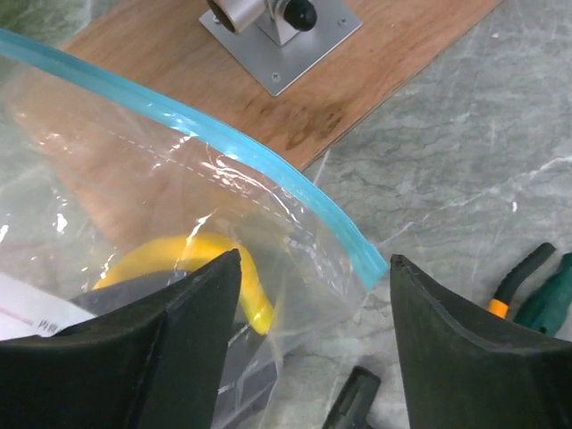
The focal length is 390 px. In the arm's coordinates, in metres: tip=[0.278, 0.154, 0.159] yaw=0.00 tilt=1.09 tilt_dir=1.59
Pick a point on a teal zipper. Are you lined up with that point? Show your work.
Teal zipper: at (4, 42)
Going straight down, the gripper lands at: (330, 279)
Error right in the picture ≈ -0.156 m
Error up in the picture ≈ 0.110 m
Picture right, in the arm's axes = (cos(yaw), sin(yaw)) = (cos(0.00), sin(0.00)) = (1.000, 0.000)
Picture up, in the arm's axes = (-sin(yaw), cos(yaw)) = (0.000, 1.000)
Move = error right × picture right + error up × picture up = -0.156 × (1.000, 0.000) + 0.110 × (0.000, 1.000) = (-0.156, 0.110) m
Target = tip + move = (0.278, 0.154) + (-0.156, 0.110) = (0.122, 0.264) m
Distance to move = √((-0.156)² + 0.110²) = 0.191 m
Lined up (within 0.02 m)? 0.191 ≥ 0.02, so no
